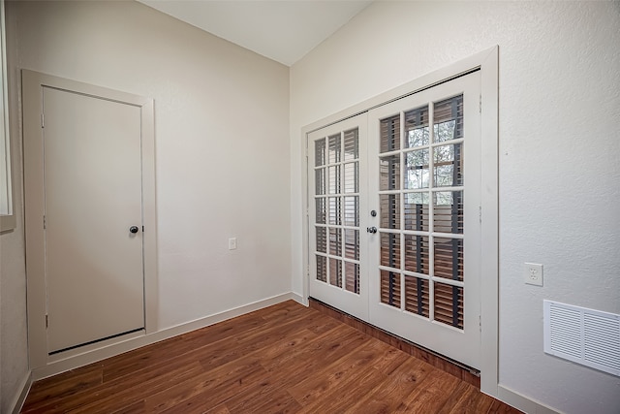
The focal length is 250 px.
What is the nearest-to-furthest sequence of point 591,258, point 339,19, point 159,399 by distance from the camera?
point 591,258 < point 159,399 < point 339,19

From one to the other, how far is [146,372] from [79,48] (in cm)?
248

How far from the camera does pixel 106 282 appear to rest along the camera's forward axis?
77.7 inches

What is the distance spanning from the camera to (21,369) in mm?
1558

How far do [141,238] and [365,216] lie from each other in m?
1.99

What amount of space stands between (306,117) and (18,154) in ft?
7.83

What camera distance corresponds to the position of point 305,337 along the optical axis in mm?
2215

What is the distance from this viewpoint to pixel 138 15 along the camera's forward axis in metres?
2.11

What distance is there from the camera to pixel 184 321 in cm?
235

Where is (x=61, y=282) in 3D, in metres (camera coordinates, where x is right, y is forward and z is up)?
(-1.83, 1.81, -0.56)

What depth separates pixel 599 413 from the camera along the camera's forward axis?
1213 mm

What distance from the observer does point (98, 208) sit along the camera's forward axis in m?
1.93

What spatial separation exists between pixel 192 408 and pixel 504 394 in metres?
1.87

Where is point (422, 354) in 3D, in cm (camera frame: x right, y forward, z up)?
(86, 188, -113)

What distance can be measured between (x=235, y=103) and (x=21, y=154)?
1.71m

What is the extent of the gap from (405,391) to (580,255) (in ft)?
4.10

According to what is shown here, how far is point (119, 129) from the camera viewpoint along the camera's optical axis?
2.02 metres

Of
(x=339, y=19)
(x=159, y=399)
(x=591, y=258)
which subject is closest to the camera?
(x=591, y=258)

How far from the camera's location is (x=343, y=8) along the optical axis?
222 centimetres

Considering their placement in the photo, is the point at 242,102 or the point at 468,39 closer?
the point at 468,39

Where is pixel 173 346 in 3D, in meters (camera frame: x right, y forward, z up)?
(-1.18, 2.12, -1.21)

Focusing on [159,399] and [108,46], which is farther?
[108,46]

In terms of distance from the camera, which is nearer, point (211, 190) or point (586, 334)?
point (586, 334)
